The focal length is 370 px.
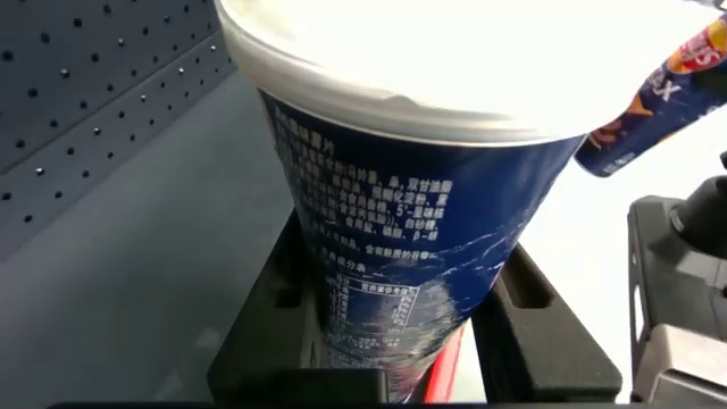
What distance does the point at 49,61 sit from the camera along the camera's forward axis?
0.822 ft

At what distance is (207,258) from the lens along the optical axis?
0.28m

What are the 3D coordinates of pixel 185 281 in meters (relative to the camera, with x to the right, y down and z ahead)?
(-0.126, 0.049, 0.265)

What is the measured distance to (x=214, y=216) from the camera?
0.996ft

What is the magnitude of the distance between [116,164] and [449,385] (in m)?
0.33

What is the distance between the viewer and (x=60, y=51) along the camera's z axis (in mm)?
255

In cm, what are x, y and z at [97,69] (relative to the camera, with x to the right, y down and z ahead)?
(-20.6, -11.1, 28.5)

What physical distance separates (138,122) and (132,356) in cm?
21.2

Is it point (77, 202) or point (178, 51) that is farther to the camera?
point (178, 51)

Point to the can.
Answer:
(397, 227)

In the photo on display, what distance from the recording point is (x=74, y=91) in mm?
274

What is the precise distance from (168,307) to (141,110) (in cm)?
19.4

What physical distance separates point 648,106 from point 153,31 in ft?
1.51

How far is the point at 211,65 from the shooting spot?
1.344ft

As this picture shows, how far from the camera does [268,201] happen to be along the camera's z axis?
31.8 cm

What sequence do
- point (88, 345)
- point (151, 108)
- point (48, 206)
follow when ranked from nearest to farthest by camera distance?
point (88, 345) → point (48, 206) → point (151, 108)

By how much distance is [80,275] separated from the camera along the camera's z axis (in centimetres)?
26.2

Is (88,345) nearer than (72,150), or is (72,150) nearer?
(88,345)
